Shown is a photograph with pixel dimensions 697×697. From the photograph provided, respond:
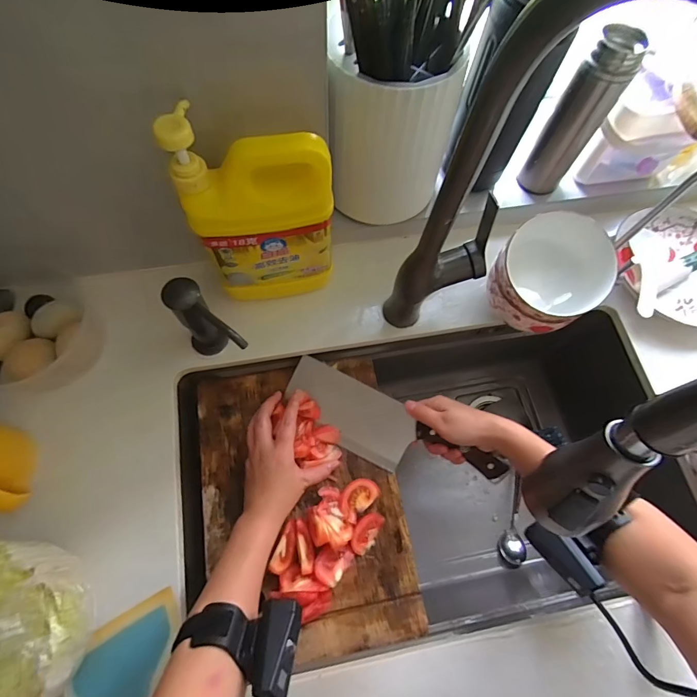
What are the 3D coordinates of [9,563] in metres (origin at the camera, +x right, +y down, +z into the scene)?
(-0.281, 0.178, 0.321)

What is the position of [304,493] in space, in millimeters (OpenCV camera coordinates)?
(-55, 182, 486)

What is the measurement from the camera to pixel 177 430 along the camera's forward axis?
47.5cm

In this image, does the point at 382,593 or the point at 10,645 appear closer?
the point at 10,645

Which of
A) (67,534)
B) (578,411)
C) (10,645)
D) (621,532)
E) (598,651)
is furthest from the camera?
(578,411)

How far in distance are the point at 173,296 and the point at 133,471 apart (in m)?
0.284

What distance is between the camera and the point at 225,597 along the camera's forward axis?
35.9 cm

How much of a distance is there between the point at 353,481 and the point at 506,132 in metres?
0.489

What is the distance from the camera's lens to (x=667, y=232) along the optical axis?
0.597 metres

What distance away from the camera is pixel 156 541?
511 mm

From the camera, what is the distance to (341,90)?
390mm

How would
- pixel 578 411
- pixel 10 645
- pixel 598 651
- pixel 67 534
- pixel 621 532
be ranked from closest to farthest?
pixel 10 645 → pixel 621 532 → pixel 598 651 → pixel 67 534 → pixel 578 411

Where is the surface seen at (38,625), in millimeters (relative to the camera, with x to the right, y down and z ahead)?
(-243, 217, 304)

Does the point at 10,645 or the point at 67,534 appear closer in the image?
the point at 10,645

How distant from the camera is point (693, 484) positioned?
0.475 m

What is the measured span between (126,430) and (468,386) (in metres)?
0.573

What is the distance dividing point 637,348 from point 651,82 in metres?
0.348

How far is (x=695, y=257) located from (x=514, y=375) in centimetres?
32.3

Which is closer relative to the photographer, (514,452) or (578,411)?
(514,452)

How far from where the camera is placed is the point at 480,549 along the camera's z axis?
643mm

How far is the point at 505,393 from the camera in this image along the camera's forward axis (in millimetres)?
736

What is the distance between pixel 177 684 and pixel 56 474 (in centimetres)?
33.5

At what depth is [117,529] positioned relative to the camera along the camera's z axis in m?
0.509
